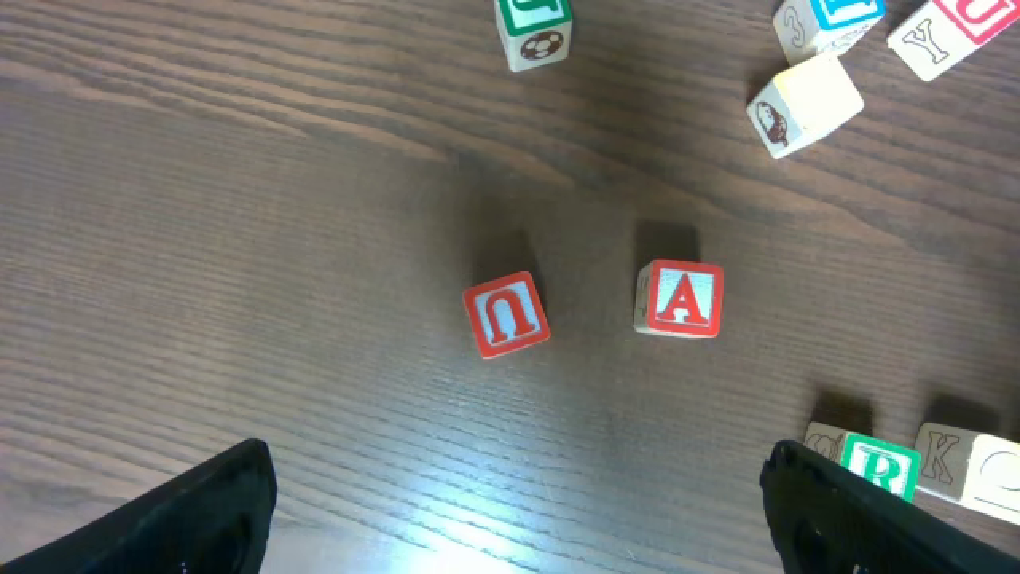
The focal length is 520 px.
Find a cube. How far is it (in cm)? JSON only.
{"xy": [808, 101], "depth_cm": 22.1}
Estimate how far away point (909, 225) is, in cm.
24.4
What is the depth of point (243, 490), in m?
0.087
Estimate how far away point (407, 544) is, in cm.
23.5
